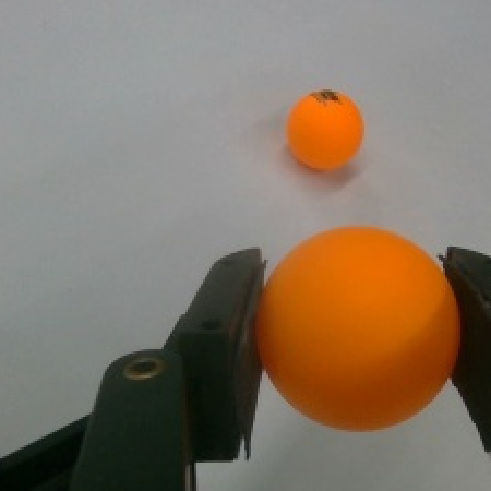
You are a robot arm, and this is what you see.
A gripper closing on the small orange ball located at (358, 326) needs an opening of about 3.4 centimeters.
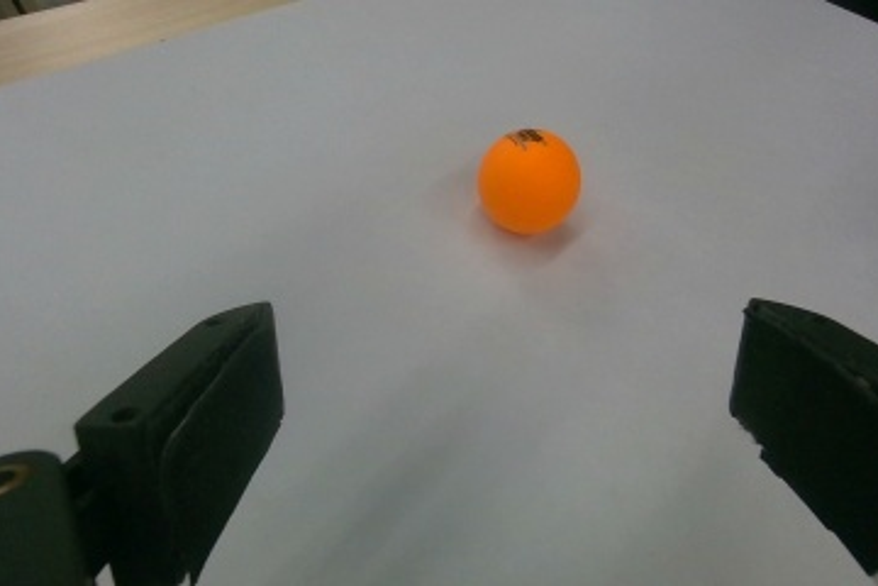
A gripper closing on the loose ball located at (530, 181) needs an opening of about 3.7 centimeters.
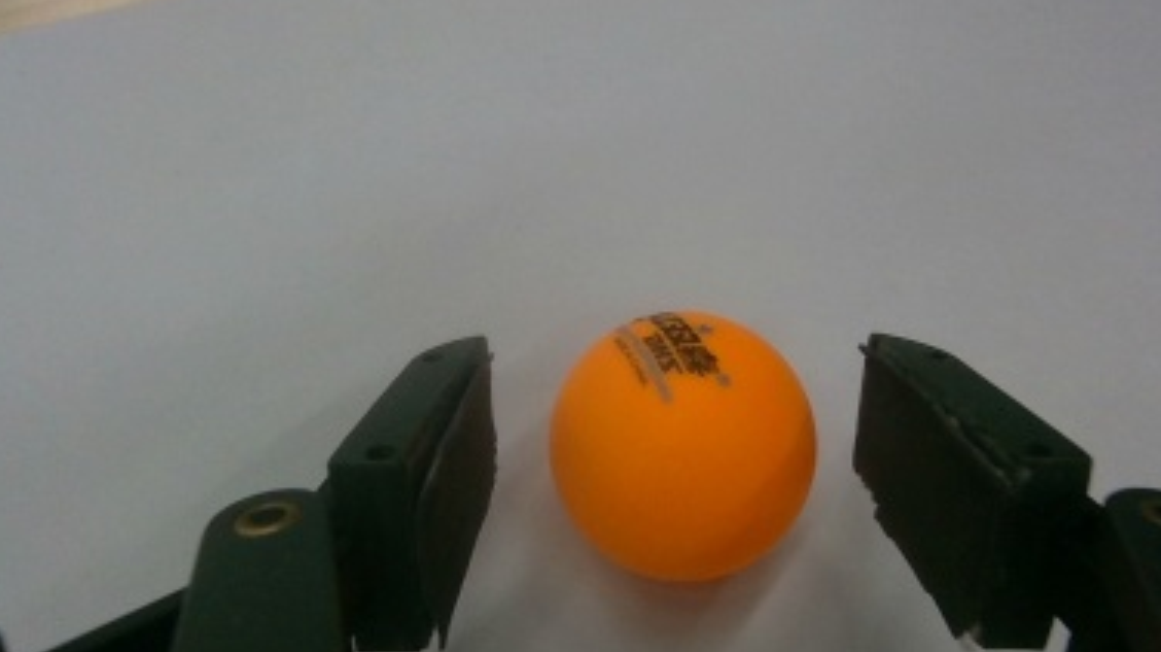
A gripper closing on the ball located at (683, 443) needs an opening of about 3.7 centimeters.
